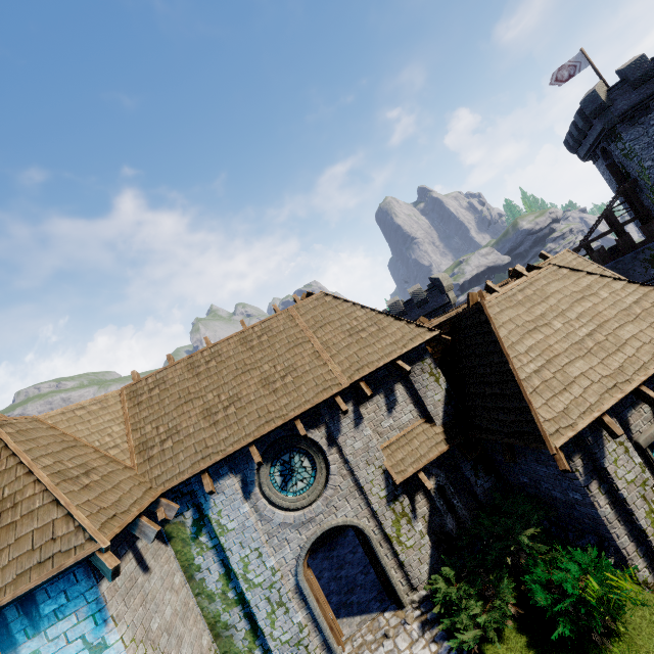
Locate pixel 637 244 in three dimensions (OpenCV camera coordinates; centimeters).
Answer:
(2718, -721, 2866)

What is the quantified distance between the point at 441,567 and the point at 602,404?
18.5 feet

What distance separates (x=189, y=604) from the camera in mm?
7852

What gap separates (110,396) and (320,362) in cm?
642

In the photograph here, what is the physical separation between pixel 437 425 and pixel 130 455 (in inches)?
343

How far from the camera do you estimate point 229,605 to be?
823 centimetres

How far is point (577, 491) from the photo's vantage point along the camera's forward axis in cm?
753

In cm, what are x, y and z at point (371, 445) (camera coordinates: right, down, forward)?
(129, 341, 946)

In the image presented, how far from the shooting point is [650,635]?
641cm

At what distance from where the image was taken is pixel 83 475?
270 inches

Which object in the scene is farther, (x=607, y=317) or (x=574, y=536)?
(x=607, y=317)

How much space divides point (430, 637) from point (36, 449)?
9.88 meters

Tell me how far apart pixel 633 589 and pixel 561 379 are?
414 cm

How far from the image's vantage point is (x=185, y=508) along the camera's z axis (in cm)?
850

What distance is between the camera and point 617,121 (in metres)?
25.5

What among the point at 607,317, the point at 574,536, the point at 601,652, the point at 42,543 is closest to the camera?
the point at 42,543

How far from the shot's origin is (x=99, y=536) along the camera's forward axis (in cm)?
521

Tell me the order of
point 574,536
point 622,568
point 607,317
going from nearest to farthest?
1. point 622,568
2. point 574,536
3. point 607,317

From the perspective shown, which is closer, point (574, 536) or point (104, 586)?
point (104, 586)

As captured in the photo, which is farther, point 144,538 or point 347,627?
point 347,627

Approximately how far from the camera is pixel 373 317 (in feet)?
35.8

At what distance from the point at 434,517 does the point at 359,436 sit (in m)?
3.27

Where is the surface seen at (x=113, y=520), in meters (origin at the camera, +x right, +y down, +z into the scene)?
(-3.87, 3.52, 5.94)
